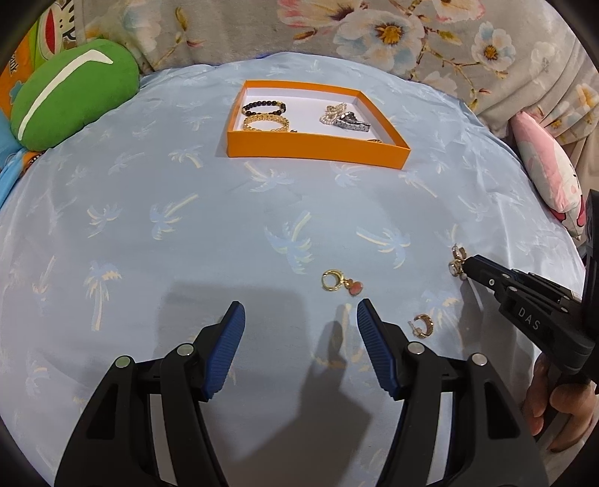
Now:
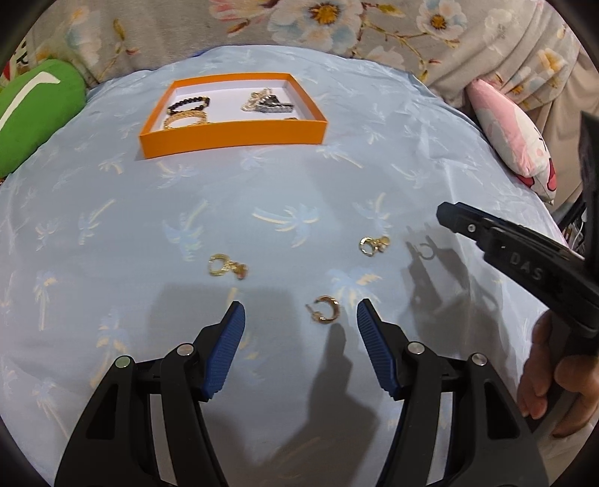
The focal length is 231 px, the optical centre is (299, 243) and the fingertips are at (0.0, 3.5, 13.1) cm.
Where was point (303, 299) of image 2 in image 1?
[406, 316]
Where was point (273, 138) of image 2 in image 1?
[358, 157]
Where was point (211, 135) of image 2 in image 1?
[299, 145]
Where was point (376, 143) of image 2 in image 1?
[443, 173]
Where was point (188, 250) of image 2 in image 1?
[298, 262]
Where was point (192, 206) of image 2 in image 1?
[295, 216]
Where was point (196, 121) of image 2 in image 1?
[279, 127]
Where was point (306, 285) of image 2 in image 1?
[408, 303]
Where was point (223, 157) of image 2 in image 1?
[314, 169]
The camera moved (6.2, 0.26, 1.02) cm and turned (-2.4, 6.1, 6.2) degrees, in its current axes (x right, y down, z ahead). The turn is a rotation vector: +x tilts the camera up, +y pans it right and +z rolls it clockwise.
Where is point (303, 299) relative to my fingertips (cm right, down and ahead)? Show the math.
Same point in image 1: (406, 316)
Lens distortion: too large to triangulate
Estimated depth ≈ 14.4 cm
Right of the camera = (x - centre x) * depth / focal length = (303 - 299) * 14.4 / 231 = 0.2 cm
Down from the camera = (y - centre y) * depth / focal length = (299 - 243) * 14.4 / 231 = 3.5 cm
From the fingertips = (right, down, depth) - fingertips = (0.2, 3.5, 14.4) - (0.0, 3.5, 13.1) = (0.2, 0.0, 1.3) cm
Between the fingers? maybe
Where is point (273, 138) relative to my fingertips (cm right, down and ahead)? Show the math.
Same point in image 1: (358, 157)
Lens distortion: too large to triangulate
Estimated depth ≈ 23.1 cm
Right of the camera ≈ -2.9 cm
Down from the camera ≈ -11.4 cm
From the fingertips = (right, down, depth) - fingertips = (-2.9, -11.4, 23.1) - (0.0, 3.5, 13.1) = (-2.9, -14.9, 10.0) cm
Between the fingers? no
